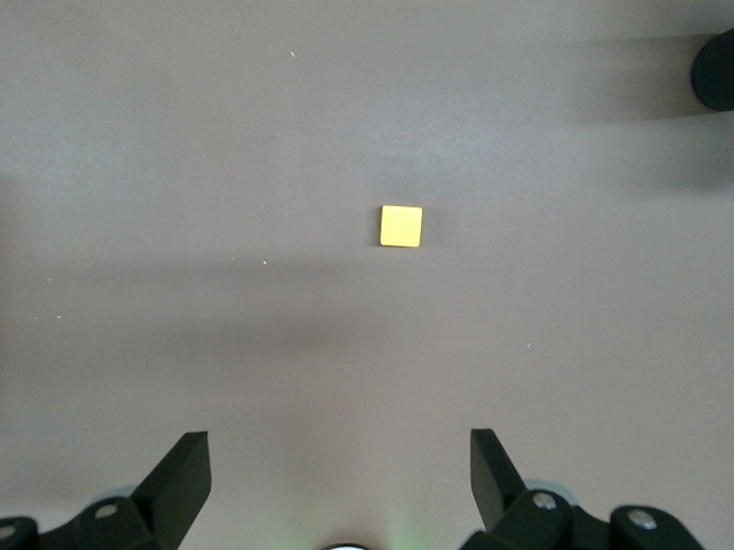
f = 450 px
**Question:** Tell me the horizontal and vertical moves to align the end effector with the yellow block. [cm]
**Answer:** Right by 5.5 cm, then up by 8.4 cm.

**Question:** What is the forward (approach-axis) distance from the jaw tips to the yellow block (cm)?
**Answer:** 40.8 cm.

